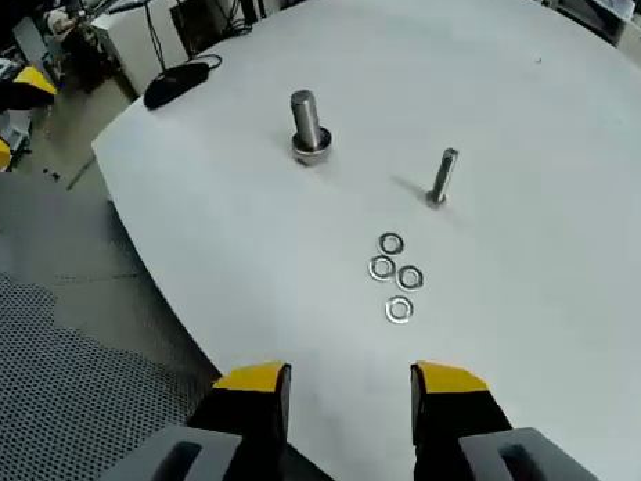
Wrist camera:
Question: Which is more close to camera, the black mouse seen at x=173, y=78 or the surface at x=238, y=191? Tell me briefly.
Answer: It looks like the surface at x=238, y=191 is nearer.

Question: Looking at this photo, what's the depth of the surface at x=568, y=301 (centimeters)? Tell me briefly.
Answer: Depth: 16.4 cm.

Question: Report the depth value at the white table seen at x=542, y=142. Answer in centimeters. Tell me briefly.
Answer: Close to 23.4 cm.

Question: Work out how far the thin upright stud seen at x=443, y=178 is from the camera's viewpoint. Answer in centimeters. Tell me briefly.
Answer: Depth: 19.0 cm.

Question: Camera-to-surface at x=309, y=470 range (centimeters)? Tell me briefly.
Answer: Somewhere near 15.1 cm.

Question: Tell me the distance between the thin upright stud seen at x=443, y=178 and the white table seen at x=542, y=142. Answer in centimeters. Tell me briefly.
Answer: About 16.7 cm, straight-line.

